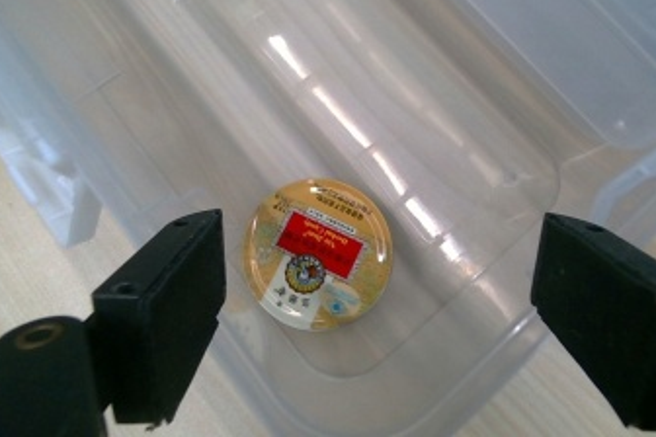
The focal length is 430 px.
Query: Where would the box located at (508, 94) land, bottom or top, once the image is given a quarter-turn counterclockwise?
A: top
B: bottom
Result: A
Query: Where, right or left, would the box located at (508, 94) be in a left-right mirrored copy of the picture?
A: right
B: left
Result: B
